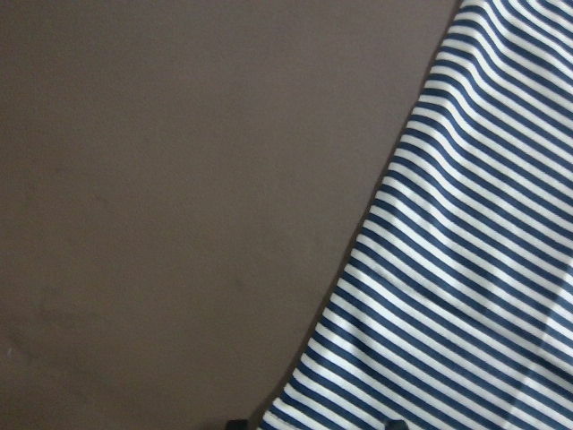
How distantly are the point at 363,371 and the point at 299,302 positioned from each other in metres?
0.035

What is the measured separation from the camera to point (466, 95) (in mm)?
166

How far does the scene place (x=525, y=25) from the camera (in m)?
0.172

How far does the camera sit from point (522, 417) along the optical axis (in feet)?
0.504

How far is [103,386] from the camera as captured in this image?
0.154 meters

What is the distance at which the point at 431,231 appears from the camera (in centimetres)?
16.1

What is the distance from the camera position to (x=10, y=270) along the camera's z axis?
15.7 centimetres

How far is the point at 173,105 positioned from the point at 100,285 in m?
0.075

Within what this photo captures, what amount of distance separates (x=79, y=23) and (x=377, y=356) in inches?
6.93

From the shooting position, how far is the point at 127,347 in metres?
0.156

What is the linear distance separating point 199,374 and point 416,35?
0.524 ft

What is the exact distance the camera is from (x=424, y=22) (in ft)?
0.563

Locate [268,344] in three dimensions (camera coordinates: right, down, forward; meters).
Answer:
(-0.007, 0.048, 0.157)

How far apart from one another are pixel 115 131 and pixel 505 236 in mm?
158

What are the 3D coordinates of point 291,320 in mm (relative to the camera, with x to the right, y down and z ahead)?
(2, 39, 159)

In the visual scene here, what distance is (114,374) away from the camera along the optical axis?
154 mm

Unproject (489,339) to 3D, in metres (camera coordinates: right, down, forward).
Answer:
(0.077, 0.046, 0.157)

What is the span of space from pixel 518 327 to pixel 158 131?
158 mm
